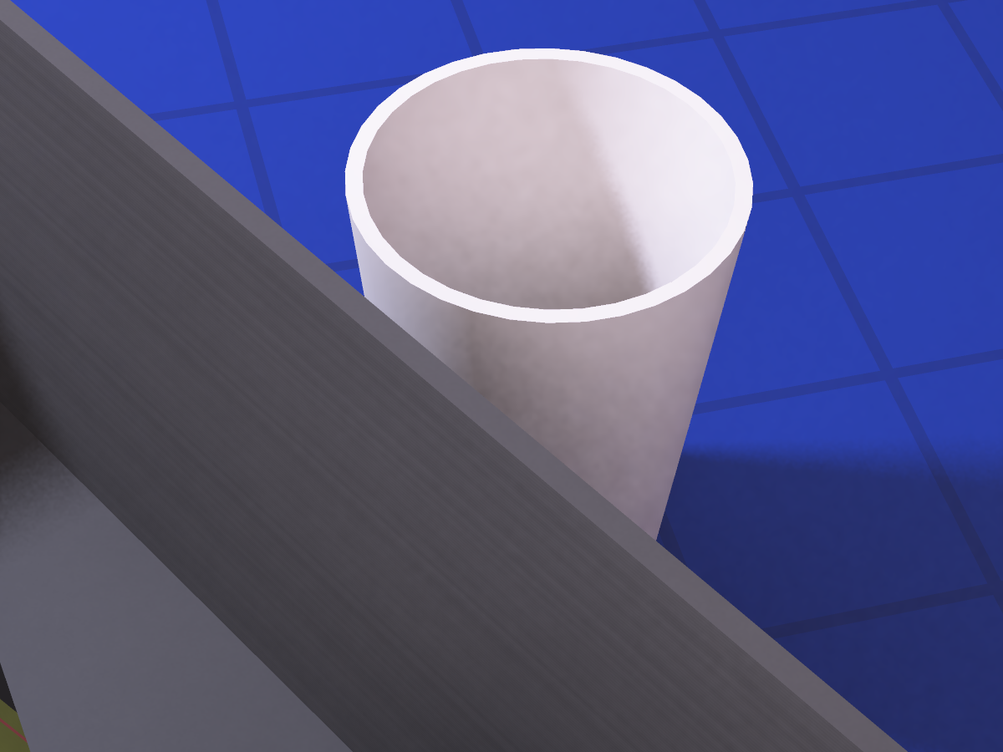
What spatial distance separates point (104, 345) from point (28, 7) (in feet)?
0.607

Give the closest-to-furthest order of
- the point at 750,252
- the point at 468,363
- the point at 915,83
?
the point at 468,363 < the point at 750,252 < the point at 915,83

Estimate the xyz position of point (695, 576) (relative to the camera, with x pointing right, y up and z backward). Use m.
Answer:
(0.026, -0.027, -0.313)

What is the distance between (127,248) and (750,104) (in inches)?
8.39

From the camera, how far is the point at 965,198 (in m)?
0.543

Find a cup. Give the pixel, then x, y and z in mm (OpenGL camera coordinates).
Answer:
(558, 230), at (11, 28, -448)

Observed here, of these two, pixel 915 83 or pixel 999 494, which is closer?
pixel 999 494

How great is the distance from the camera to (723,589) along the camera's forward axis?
1.520 ft

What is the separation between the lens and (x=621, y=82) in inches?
16.65

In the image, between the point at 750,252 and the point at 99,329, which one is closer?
the point at 99,329

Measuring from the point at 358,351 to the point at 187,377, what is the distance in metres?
0.065

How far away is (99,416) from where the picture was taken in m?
0.447

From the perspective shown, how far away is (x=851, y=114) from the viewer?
56.3 cm

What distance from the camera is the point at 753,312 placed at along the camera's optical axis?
0.516 m

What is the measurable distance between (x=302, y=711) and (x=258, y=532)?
42mm

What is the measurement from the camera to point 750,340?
51.0 centimetres

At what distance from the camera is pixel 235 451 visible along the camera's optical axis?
404 millimetres

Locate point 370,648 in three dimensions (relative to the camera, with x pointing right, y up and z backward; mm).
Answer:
(-22, -47, -401)
